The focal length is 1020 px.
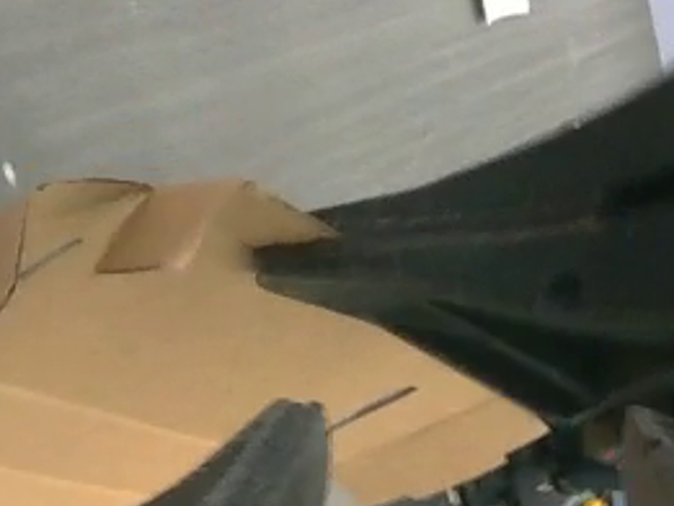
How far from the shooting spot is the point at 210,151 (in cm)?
40.9

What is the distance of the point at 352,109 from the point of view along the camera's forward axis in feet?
1.54

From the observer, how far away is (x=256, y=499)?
0.10 meters

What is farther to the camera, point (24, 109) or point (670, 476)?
point (24, 109)

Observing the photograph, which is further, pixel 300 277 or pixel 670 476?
pixel 300 277

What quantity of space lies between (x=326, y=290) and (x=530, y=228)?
0.167 feet

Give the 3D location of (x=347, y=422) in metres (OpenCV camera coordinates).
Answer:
(0.004, 0.050, 0.301)

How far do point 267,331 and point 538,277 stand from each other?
0.09 m

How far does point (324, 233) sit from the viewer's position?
0.706 ft

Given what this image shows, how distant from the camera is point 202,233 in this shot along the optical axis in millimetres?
197

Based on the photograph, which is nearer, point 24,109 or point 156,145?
point 24,109

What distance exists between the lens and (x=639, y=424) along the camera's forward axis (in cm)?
12.3

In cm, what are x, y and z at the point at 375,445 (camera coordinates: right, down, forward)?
(1.3, 6.1, 31.9)

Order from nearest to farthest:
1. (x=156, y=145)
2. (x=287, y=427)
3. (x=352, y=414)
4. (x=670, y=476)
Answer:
(x=670, y=476)
(x=287, y=427)
(x=352, y=414)
(x=156, y=145)

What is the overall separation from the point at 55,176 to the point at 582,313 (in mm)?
237

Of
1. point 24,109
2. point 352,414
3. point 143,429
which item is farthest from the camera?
point 24,109

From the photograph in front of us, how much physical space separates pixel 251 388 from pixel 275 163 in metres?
0.18

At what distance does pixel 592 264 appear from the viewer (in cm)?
16.9

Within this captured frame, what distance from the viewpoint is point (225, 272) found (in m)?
0.22

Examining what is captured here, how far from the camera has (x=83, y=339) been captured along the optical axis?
22.1cm

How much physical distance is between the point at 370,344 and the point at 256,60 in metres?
0.20

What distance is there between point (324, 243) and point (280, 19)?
246 mm

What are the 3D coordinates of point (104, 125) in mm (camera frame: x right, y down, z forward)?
(-80, -45, 375)
